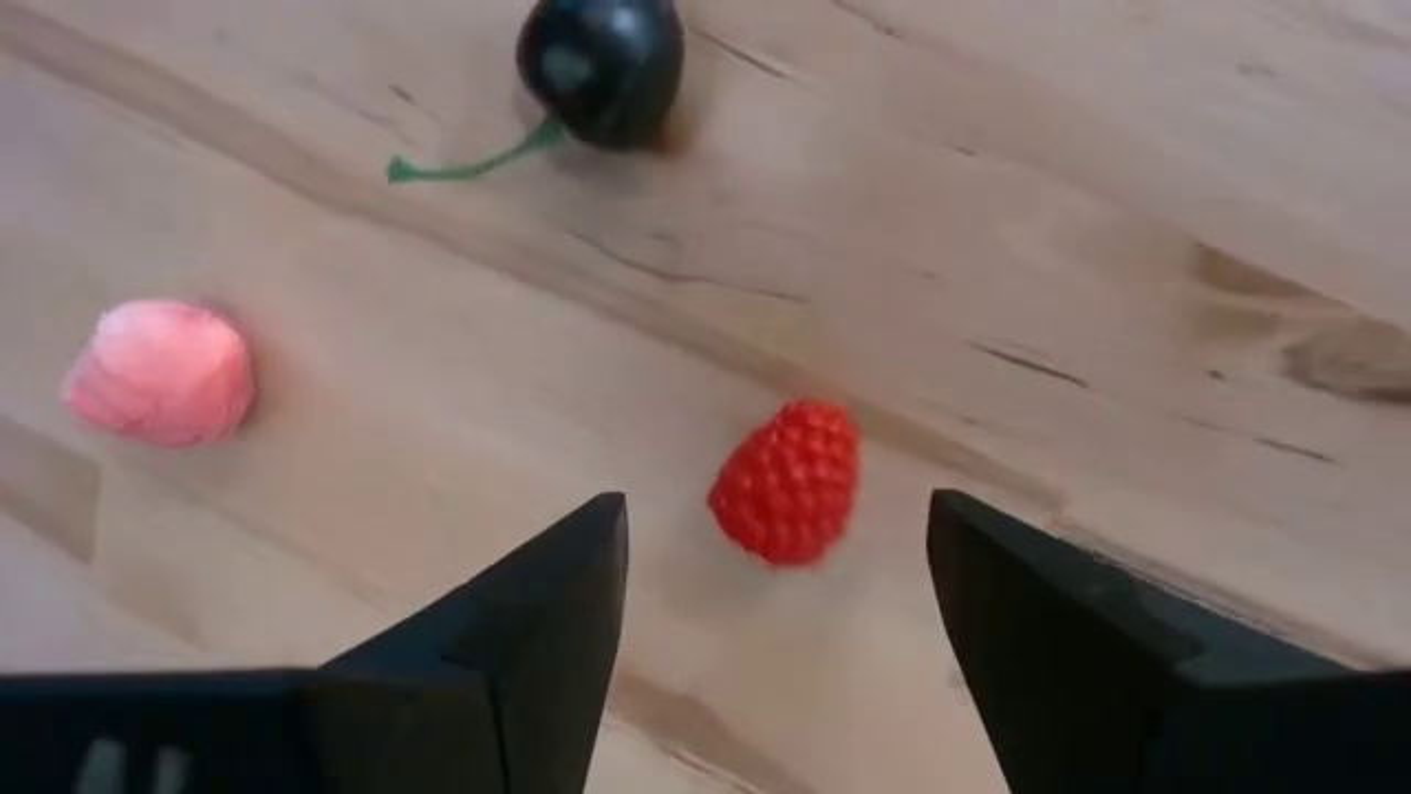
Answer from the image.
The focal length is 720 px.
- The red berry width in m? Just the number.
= 0.028
